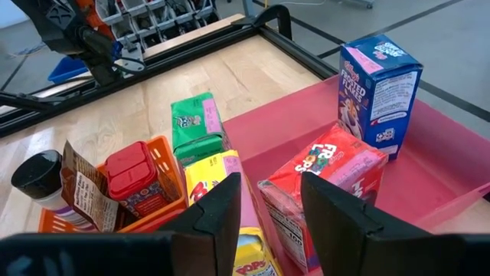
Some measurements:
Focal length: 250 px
Does the red box near (331,156) appear to the left or to the right of the red tray near (429,191) in the frame? Answer: left
Would carrying the red box near (331,156) to the red tray near (429,191) move it farther from the camera or closer to the camera? Answer: farther
